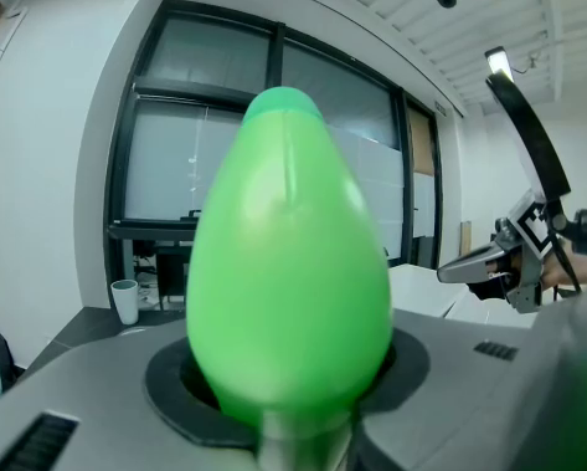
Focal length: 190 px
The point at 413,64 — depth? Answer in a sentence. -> It's roughly 1.28 m from the lens.
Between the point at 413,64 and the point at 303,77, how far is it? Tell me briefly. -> Close to 1.29 m.
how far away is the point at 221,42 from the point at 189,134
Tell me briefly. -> About 0.81 m apart.
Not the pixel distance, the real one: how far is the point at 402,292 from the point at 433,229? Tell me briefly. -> ~1.66 m
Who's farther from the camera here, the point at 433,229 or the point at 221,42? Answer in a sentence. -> The point at 433,229 is deeper.
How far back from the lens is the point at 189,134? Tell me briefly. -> Around 0.91 m.
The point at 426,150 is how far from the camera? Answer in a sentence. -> The depth is 2.09 m.
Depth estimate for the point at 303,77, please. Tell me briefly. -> Around 1.21 m.
